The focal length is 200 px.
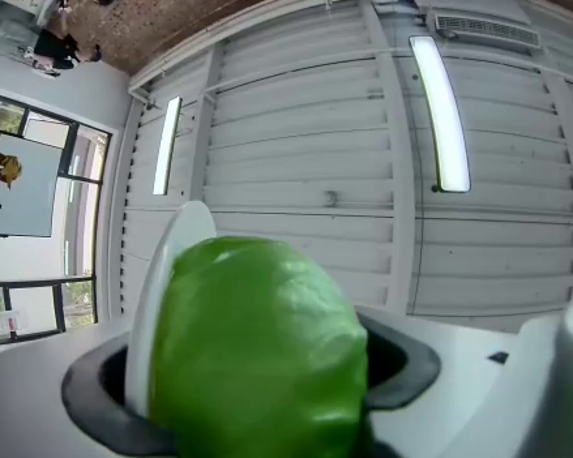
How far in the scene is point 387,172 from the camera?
1.47 m

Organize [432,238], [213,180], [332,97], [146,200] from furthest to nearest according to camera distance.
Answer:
[146,200] → [213,180] → [332,97] → [432,238]

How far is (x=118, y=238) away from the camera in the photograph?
2514mm

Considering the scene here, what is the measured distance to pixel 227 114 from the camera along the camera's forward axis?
1.94 m

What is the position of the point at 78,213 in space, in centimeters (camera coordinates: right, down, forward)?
(-331.0, -19.9, 212.0)

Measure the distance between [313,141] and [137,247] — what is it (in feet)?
9.10

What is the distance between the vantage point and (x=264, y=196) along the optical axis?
5.843 ft

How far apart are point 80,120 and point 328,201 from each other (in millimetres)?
3791

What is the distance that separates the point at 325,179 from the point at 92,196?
3617mm

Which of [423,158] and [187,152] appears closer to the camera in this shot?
[423,158]

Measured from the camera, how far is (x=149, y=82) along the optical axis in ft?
8.24

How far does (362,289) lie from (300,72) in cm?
210.4

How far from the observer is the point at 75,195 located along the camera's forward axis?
2020mm

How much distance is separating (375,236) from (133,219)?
3173 mm

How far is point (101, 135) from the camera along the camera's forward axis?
2245 mm

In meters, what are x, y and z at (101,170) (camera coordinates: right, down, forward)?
(-3.136, -0.985, 2.378)

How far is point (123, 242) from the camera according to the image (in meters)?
2.57

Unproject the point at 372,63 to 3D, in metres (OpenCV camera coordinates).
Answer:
(0.880, -1.528, 1.473)

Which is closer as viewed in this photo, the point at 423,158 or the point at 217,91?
the point at 423,158

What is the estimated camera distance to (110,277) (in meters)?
2.40

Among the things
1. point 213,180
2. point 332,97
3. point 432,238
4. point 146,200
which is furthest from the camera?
point 146,200

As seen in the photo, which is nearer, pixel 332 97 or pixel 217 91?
pixel 332 97

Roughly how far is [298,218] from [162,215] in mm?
1790
